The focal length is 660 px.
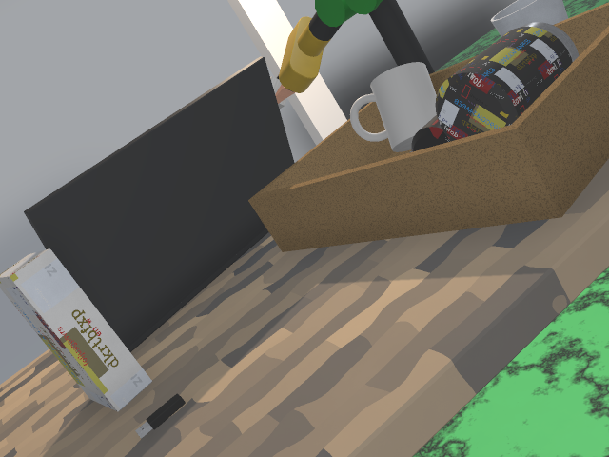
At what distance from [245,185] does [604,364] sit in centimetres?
113.8

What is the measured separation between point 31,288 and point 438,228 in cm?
36.8

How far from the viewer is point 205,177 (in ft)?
2.622

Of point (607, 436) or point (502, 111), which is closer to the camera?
point (502, 111)

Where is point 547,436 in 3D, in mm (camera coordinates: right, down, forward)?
(543, 464, 1480)

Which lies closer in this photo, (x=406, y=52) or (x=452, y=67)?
(x=452, y=67)

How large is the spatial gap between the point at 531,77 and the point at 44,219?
0.473 metres

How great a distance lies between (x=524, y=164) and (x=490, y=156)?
0.027 m

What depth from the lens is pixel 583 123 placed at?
1.653ft

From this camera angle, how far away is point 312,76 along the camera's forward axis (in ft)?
3.507

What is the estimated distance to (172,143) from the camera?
29.55 inches

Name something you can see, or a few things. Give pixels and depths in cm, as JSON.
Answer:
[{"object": "mug", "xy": [399, 105], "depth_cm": 77.3}, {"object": "box", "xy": [73, 329], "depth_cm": 61.7}, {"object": "plug", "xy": [161, 415], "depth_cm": 55.3}, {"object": "laptop", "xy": [169, 205], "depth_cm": 77.0}]

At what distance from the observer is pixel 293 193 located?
697 mm

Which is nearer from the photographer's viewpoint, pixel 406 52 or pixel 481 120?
pixel 481 120

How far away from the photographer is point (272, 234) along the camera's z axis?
30.74 inches

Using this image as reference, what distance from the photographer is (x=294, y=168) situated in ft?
2.625

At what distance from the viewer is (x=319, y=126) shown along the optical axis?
7.891 feet

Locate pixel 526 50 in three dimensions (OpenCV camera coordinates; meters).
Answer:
(0.188, -0.150, 0.560)
